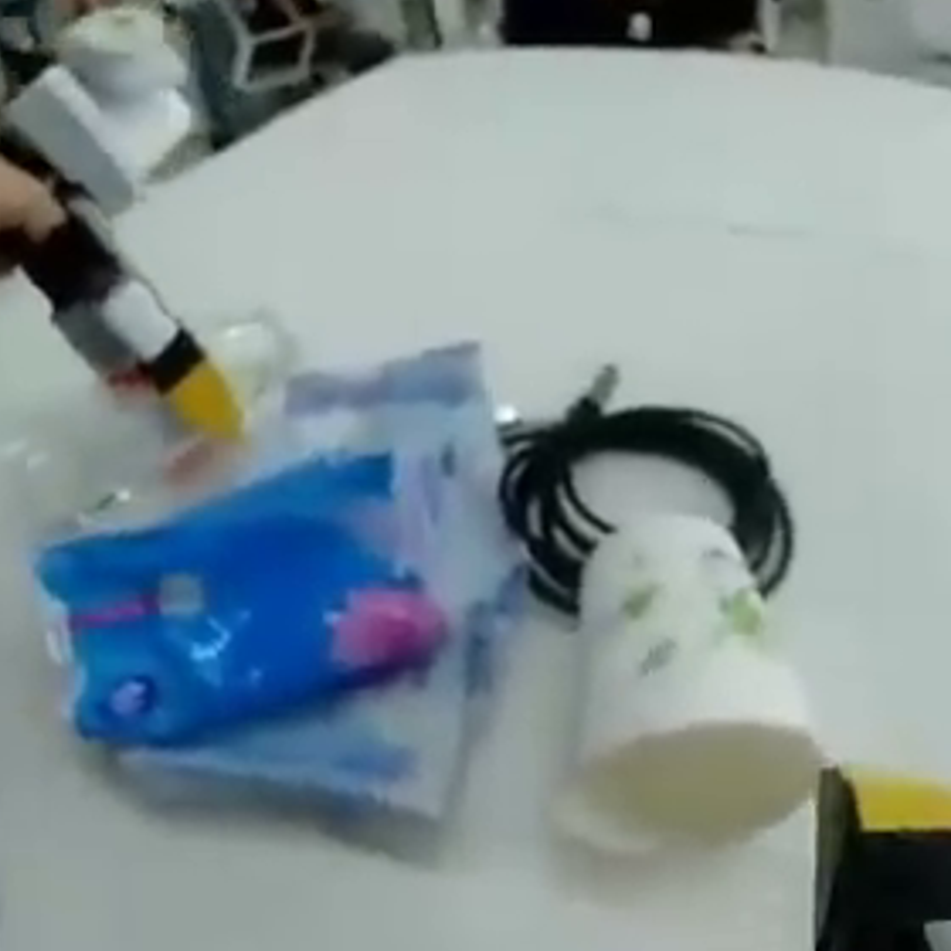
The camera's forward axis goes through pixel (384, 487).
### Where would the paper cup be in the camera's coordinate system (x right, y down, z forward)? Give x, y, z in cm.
(6.6, 6.2, 14.0)

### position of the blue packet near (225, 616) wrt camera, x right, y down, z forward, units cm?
(-5.6, 5.0, 23.1)

